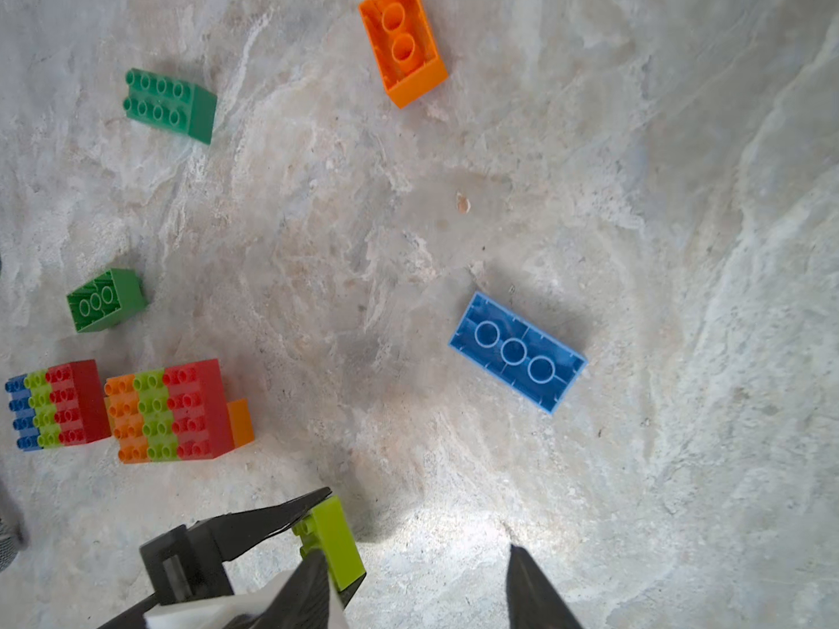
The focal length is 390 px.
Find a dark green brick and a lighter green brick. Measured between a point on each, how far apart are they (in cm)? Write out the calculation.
Dark green brick: at (169, 103), depth ≈ 27.9 cm
Lighter green brick: at (105, 299), depth ≈ 32.0 cm
Difference in the image plane ≈ 15.0 cm
Depth difference = 32.0 - 27.9 = 4.1 cm
Total distance = sqrt(difference in the image plane^2 + depth difference^2) = sqrt(15.0^2 + 4.1^2) = 15.6 cm
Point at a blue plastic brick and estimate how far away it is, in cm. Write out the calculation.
Position in the image: (519, 351)
Edges: (461, 318), (568, 387)
Size in the image = sqrt((568 - 461)^2 + (387 - 318)^2) = 127 px
True size ≈ 6.5 cm
Distance from the camera = focal length * true size / size in the image = 390 * 6.5 / 127 = 20.0 cm
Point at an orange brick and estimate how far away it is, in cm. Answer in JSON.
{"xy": [402, 43], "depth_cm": 21.2}
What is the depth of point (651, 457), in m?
0.204
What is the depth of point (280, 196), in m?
0.276
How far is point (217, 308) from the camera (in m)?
0.308
